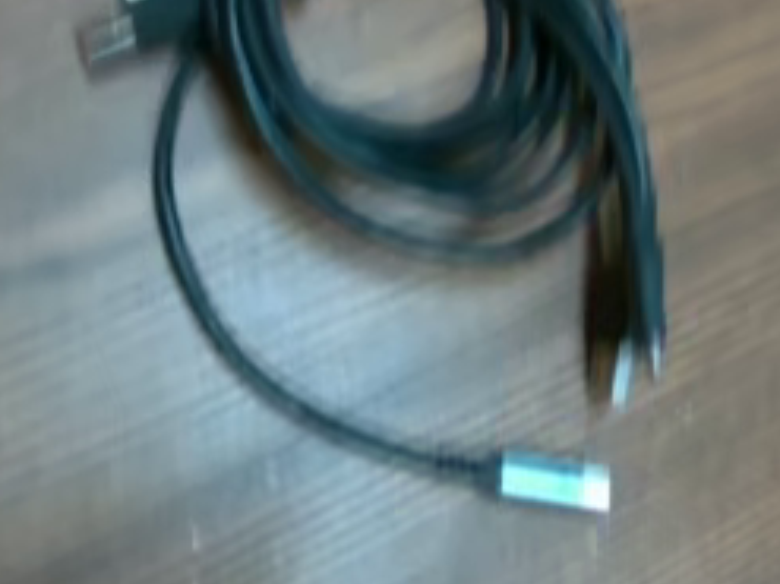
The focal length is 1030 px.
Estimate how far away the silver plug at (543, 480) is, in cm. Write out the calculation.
Actual size: about 2.9 cm
Opposite edges: (497, 473), (606, 490)
Size in the image = sqrt((606 - 497)^2 + (490 - 473)^2) = 110 px
Distance from the camera = focal length * actual size / size in the image = 1030 * 2.9 / 110 = 27.2 cm
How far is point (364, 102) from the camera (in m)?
0.26
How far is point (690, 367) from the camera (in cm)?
27.0
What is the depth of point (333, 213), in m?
0.25
